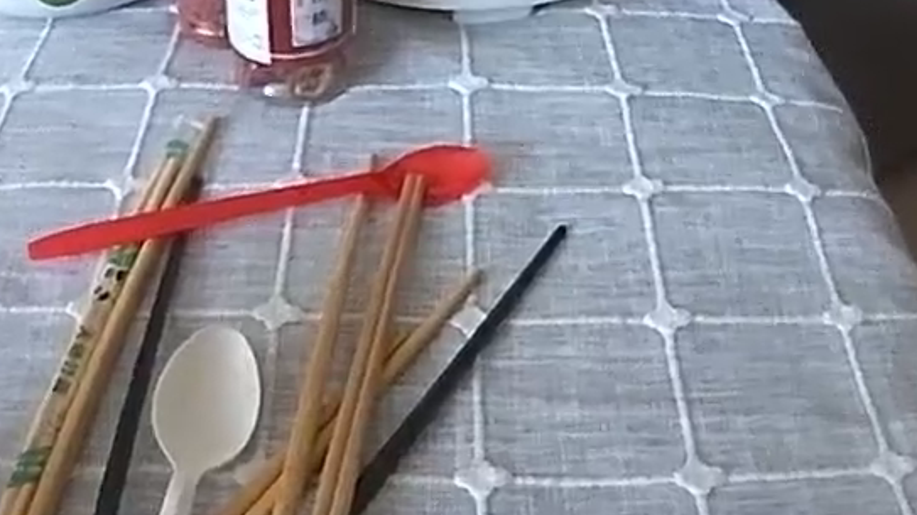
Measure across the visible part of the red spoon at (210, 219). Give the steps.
Physical span ≈ 19.0 cm
Edges: (30, 256), (490, 164)
Apparent span = √((490 − 30)² + (256 − 164)²) = 469 px
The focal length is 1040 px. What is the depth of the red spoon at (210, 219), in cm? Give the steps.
Distance = focal length × physical span ÷ apparent span = 1040 × 19.0 ÷ 469 = 42.1 cm
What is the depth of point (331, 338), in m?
0.359
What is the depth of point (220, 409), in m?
0.344
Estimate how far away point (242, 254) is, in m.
0.398
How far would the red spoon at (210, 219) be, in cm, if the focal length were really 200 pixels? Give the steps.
Distance = focal length × physical span ÷ apparent span = 200 × 19.0 ÷ 469 = 8.1 cm
